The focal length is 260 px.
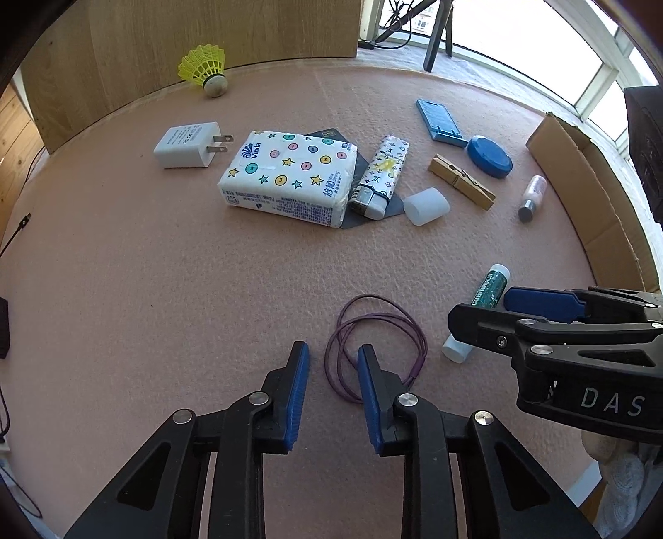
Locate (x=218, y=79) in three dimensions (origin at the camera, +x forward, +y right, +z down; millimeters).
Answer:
(197, -127, -224)

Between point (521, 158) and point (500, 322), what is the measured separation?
0.269 meters

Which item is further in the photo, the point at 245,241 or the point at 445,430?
the point at 245,241

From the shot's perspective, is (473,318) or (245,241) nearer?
(473,318)

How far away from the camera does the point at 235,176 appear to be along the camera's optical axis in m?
0.137

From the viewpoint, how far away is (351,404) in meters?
0.125

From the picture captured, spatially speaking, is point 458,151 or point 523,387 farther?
point 458,151

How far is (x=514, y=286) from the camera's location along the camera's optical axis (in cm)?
15.9

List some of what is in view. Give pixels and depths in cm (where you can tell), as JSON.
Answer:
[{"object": "tissue pack", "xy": [286, 174], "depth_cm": 13.8}, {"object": "patterned lighter", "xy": [381, 178], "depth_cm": 16.6}, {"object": "white charger", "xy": [186, 143], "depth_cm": 15.4}, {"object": "pink felt mat", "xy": [165, 269], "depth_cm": 14.3}, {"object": "yellow shuttlecock", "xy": [205, 68]}]

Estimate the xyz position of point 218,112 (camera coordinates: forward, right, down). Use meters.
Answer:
(0.203, -0.118, -0.173)

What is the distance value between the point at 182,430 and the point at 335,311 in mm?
101

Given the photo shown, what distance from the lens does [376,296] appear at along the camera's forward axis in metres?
0.145

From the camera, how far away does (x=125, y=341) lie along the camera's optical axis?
0.123 m

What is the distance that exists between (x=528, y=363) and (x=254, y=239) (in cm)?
15.6

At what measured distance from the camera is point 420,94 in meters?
0.245

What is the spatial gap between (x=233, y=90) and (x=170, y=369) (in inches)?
11.54

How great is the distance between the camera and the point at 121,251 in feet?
0.472

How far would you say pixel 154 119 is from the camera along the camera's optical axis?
20.2 cm
